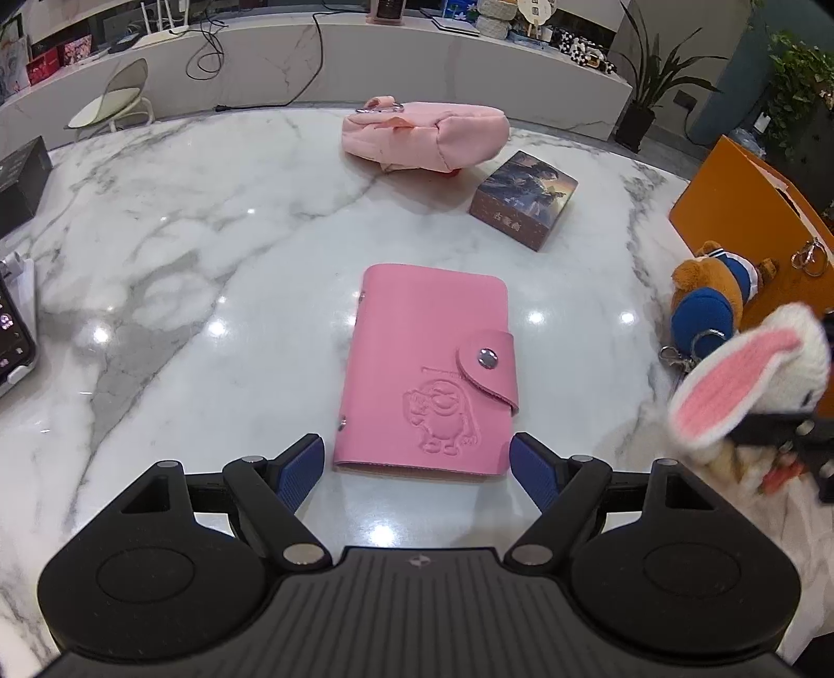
In a top-to-bottom list of what's in the photo, would the pink pouch near 441,137 be placed after the pink wallet near 430,396?
no
If your eyes travel down the frame, which of the pink wallet near 430,396 or the pink pouch near 441,137 is the final one they meet?
the pink wallet
